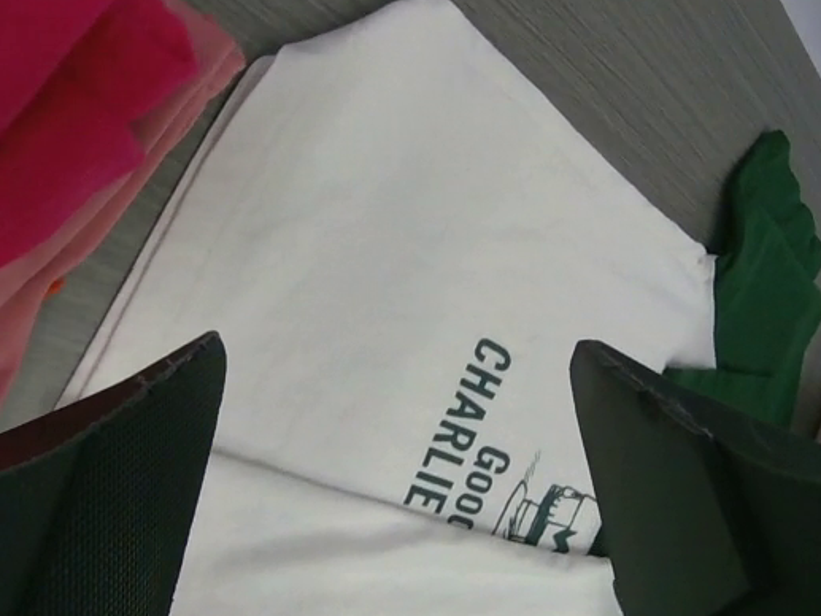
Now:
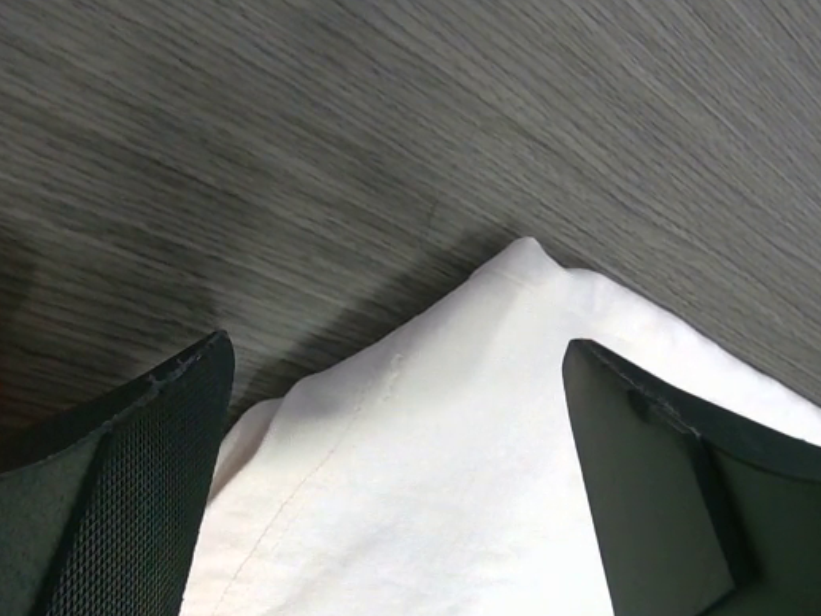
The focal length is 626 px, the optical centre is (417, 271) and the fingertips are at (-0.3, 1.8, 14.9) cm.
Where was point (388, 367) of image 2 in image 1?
[348, 54]
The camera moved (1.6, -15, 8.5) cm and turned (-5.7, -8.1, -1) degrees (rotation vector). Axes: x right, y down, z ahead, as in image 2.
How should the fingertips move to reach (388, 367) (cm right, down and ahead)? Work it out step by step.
Match in image 1: (348, 54)
Lens distortion: small
Corrected for the turn = (348, 54) rotated by (5.7, 8.1, 1) degrees = (440, -18)
Shift in y = -18 - 367 = -385 px
Pixels from centre = -18 - 271 = -289 px
Depth = (focal length * move down - pixels from centre * move ahead) / shift = (626 * (-15) - (-289) * 8.5) / (-385) = (-9390 - (-2456.5)) / (-385) = -6933.5 / (-385) = 18.0 cm
Right of the camera = (x - centre x) * depth / focal length = (388 - 417) * 18.0 / 626 = -0.8 cm
Down from the camera = (y - centre y) * depth / focal length = (367 - 271) * 18.0 / 626 = 2.8 cm
From the fingertips = (right, down, depth) - fingertips = (-0.8, 2.8, 18.0) - (-0.3, 1.8, 14.9) = (-0.5, 1.0, 3.1) cm
Would closing now pinch that exact spot? no
